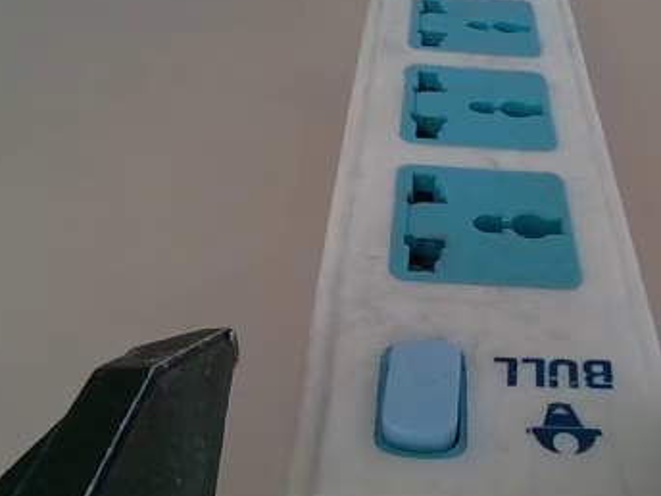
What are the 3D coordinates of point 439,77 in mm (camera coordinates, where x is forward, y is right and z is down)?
(172, 25, -38)

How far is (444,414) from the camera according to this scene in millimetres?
101

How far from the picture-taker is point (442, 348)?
0.359ft

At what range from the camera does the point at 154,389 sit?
7.6 centimetres

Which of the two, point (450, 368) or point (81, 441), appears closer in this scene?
point (81, 441)

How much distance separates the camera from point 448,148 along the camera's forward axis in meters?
0.15

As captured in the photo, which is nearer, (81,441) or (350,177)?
(81,441)

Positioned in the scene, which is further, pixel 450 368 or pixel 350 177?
pixel 350 177

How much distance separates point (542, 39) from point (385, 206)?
0.09 m

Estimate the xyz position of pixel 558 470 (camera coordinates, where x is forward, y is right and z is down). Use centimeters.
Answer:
(9.9, 3.1, 3.0)

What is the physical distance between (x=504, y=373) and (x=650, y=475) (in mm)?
25

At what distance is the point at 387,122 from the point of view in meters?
0.16

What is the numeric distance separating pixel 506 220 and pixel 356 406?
1.96 inches

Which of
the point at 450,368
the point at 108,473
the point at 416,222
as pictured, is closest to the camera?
the point at 108,473

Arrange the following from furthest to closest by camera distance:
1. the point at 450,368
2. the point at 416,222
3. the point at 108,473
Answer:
the point at 416,222 > the point at 450,368 > the point at 108,473

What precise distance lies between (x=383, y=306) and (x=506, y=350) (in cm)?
2.0

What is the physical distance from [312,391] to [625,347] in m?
0.05

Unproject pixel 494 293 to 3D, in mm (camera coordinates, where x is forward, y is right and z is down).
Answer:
(121, 27, 7)

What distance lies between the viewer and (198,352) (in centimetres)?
9.3

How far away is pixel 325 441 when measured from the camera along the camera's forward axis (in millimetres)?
102

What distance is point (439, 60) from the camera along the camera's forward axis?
0.587 ft

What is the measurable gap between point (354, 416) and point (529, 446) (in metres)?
0.02

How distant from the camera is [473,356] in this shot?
11.1 cm
